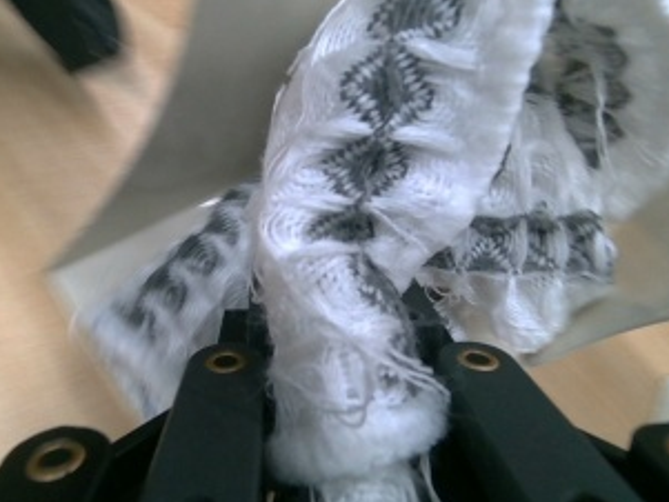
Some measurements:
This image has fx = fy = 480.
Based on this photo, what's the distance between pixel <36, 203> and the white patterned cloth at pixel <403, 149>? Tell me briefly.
~8.4 centimeters
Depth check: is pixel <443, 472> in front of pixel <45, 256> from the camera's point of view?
yes
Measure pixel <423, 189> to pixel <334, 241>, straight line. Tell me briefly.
Roughly 1.6 centimeters.
